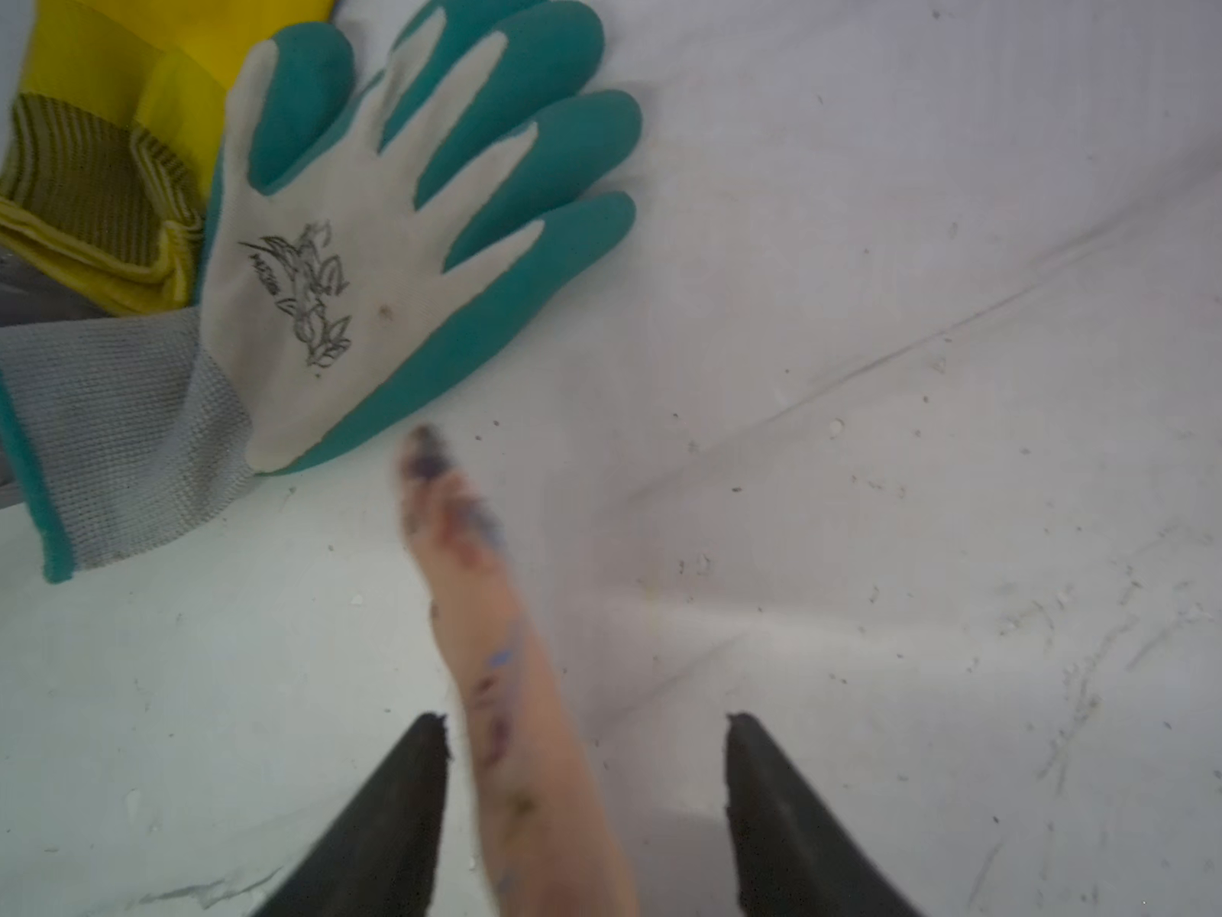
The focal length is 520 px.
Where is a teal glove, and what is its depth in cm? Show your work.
Location: (402, 224)
Edges: (225, 138), (396, 420)
Apparent size = √((396 - 225)² + (420 - 138)²) = 330 px
Actual size ≈ 9.9 cm
Depth = focal length × actual size / apparent size = 520 × 9.9 / 330 = 15.6 cm
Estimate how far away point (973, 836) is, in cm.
13.8
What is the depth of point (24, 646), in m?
0.190
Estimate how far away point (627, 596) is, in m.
0.156
